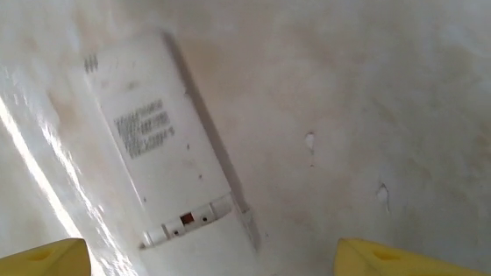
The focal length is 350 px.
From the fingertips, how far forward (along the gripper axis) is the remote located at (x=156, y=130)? 84 mm
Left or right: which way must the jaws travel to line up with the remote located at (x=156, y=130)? left
